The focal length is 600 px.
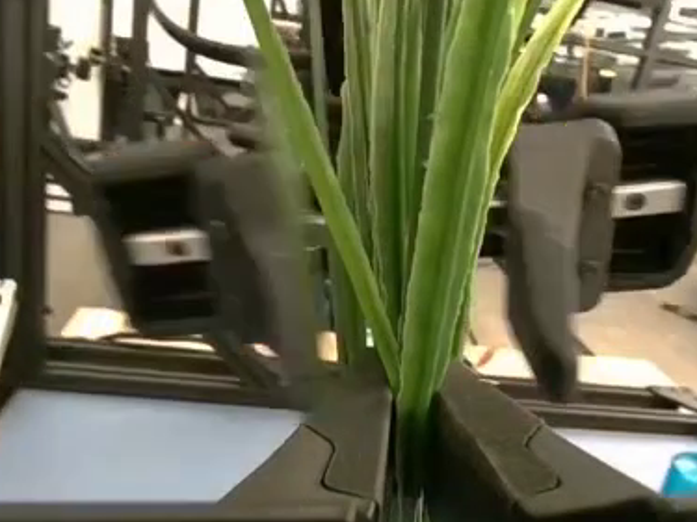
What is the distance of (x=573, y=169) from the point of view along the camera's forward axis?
0.535ft

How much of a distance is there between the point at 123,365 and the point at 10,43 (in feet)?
0.984

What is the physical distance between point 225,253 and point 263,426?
41.4 centimetres

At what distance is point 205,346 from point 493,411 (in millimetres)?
591

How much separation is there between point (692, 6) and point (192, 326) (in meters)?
5.382

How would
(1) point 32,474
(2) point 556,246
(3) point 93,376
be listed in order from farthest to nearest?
(3) point 93,376, (1) point 32,474, (2) point 556,246

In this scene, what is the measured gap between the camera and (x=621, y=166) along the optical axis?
0.606 feet

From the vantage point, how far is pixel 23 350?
54.0 cm

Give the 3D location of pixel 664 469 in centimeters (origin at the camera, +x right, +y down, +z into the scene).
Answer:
(31.2, 20.5, 58.5)

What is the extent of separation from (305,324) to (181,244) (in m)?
0.066

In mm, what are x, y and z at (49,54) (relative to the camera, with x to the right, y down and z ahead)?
(-239, -165, 488)

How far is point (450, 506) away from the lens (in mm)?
82

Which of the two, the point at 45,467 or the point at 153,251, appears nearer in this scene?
the point at 153,251

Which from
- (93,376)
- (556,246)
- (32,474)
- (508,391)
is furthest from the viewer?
(508,391)

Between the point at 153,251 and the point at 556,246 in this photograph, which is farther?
the point at 153,251

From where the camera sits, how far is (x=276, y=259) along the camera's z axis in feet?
0.512

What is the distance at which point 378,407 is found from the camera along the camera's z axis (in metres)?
0.080

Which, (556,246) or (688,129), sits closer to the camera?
(556,246)

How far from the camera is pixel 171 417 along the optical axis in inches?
21.59

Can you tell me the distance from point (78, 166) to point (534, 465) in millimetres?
521

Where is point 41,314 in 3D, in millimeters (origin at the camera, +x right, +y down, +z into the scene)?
(-275, 48, 542)

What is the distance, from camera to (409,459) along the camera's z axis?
9.4 cm

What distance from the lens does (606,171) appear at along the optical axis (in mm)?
169
